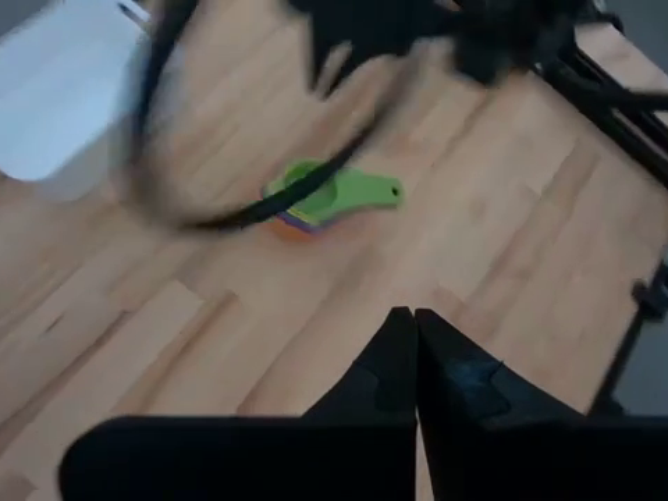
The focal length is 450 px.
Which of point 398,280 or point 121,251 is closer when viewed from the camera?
point 121,251

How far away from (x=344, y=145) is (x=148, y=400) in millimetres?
345

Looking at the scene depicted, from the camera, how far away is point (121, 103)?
504 millimetres

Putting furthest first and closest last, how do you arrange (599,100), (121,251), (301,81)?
(599,100) → (301,81) → (121,251)

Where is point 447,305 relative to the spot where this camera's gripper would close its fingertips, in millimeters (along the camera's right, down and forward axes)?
(113, 45, 412)

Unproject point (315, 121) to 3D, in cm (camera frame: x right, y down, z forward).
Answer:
(-2.1, -15.5, 54.9)

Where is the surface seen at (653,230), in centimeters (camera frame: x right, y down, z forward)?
(46.0, -2.9, 60.5)

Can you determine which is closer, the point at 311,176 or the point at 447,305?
the point at 311,176

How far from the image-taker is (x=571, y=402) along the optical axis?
1.696ft

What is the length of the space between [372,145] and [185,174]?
0.715 feet

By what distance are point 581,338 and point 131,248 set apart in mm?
532

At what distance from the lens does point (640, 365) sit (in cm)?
54.8

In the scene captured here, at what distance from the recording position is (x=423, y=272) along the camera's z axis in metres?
0.53

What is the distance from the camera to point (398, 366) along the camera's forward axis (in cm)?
7.2

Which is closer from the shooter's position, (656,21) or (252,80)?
(252,80)

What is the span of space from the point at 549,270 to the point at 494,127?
206 millimetres

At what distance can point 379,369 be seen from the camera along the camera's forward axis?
0.07 m

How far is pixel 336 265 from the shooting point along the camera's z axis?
508 mm

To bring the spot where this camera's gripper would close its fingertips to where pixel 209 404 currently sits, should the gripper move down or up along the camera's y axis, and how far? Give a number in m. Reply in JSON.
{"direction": "down", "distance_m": 0.130}

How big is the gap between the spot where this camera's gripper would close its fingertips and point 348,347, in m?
0.39

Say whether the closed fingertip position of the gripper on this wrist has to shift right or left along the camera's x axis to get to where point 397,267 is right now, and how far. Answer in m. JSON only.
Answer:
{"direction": "right", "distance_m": 0.054}

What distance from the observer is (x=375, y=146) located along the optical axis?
55.5 cm

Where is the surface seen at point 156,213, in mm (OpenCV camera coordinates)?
(-183, -38, 488)

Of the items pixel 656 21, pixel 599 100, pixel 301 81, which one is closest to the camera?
pixel 301 81

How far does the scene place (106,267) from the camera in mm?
466

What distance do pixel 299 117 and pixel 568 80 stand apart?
1.284 ft

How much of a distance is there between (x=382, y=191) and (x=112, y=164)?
0.28 meters
